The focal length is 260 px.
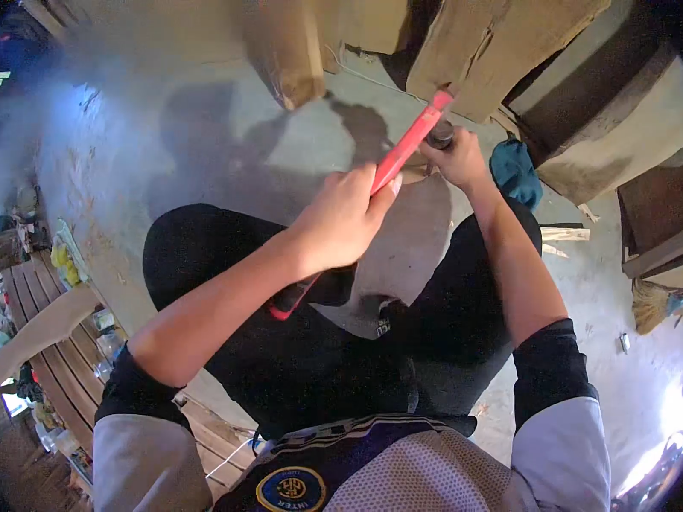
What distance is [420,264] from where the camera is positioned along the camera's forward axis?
2.075 ft

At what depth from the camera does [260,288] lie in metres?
0.230

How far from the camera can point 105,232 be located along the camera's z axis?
919mm

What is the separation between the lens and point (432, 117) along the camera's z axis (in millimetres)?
229

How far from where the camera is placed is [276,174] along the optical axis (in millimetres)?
689

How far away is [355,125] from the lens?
0.633m

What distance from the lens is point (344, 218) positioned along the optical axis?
0.223 meters

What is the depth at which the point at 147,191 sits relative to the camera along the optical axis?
31.37 inches

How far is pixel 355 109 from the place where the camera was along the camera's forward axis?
0.619 meters

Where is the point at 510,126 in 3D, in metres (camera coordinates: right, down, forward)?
(0.449, -0.342, 0.525)

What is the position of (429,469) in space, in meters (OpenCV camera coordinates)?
(0.072, 0.167, 0.147)

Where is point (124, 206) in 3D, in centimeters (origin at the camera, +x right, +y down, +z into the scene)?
(-94.6, -22.2, 84.7)
